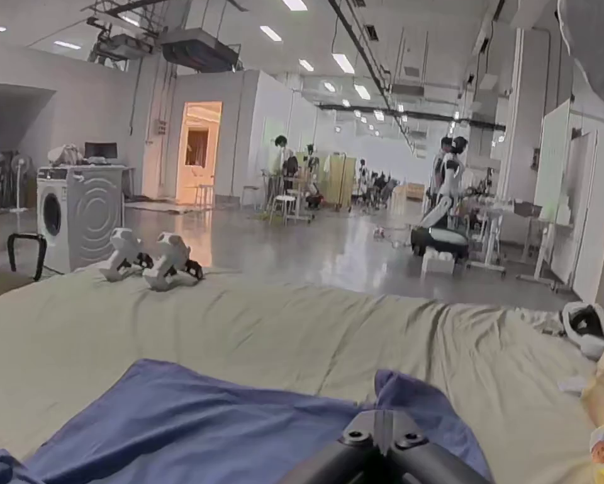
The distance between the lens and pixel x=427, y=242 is 4.01 metres.
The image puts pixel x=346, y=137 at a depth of 7.57 metres.
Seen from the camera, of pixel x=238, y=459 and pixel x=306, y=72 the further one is pixel x=306, y=72.
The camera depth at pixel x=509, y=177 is 5.28 metres.
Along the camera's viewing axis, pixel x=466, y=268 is 3.79 metres out.
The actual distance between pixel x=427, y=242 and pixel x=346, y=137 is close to 4.25 metres.
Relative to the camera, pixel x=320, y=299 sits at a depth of 1.14 metres.
